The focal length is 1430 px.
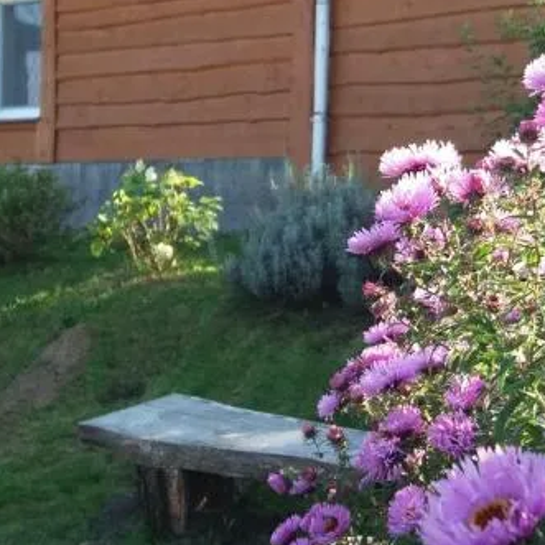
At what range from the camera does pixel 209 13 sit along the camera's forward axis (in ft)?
40.5

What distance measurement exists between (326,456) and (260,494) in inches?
50.8

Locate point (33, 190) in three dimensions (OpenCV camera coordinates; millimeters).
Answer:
(-1878, -649, 11317)

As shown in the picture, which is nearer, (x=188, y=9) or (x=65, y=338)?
(x=65, y=338)

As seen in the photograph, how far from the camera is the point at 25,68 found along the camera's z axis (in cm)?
1455

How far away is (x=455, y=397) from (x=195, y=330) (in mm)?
5935

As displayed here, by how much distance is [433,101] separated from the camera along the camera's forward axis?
35.5 feet

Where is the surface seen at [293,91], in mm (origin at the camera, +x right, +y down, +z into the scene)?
(174, -1476, 11625)

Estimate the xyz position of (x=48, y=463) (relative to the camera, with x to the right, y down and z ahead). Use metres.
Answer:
(-1.16, 0.98, 7.51)

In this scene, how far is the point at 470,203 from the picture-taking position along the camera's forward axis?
3.51 m

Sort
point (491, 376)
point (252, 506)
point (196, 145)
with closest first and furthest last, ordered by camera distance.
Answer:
point (491, 376) → point (252, 506) → point (196, 145)

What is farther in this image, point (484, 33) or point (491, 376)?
point (484, 33)

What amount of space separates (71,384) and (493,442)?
6.09m

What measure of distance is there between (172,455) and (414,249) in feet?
8.72

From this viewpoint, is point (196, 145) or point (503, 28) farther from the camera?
point (196, 145)

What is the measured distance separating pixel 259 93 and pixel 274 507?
608 centimetres

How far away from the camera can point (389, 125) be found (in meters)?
11.1

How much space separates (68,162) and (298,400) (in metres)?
6.38

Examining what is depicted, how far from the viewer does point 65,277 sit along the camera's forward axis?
420 inches

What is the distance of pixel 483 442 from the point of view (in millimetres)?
3062

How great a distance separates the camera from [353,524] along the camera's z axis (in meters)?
4.13

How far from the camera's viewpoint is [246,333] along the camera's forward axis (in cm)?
882

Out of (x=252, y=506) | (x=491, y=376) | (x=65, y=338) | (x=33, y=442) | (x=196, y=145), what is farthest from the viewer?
(x=196, y=145)
